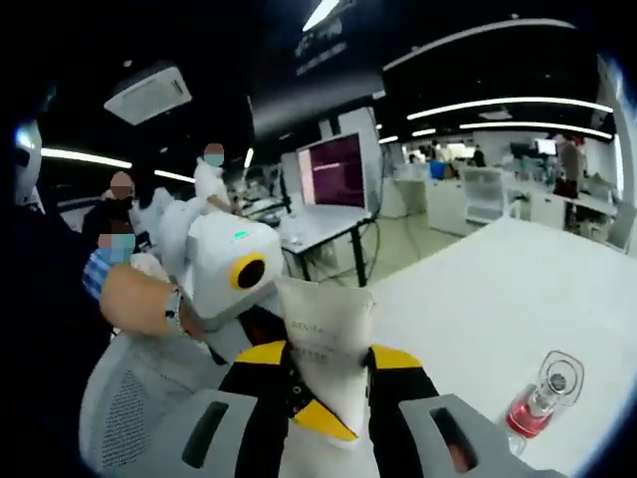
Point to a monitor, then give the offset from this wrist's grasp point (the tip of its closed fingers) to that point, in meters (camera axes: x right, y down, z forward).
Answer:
(333, 168), offset (-0.003, -0.306, 0.500)

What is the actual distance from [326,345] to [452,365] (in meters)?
0.250

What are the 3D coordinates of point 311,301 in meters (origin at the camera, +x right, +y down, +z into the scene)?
(-0.011, 0.029, 0.113)

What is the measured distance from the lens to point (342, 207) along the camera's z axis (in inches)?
25.29

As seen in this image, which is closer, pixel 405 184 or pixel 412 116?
pixel 405 184

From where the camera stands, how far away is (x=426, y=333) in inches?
12.37

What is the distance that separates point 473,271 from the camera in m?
0.446

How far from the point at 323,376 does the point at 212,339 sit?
8.2 cm

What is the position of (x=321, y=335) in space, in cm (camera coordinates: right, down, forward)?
(-0.5, 4.7, 10.9)

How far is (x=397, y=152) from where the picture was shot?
13.296 feet

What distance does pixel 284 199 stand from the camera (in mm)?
1407

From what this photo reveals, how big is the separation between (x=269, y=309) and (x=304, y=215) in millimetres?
583

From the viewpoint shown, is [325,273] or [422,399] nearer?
[422,399]

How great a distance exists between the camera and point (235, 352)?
0.401 feet

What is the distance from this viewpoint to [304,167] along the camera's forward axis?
763mm

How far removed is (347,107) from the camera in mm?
440

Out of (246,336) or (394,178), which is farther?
(394,178)

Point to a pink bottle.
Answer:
(540,396)

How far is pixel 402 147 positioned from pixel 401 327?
4556 mm
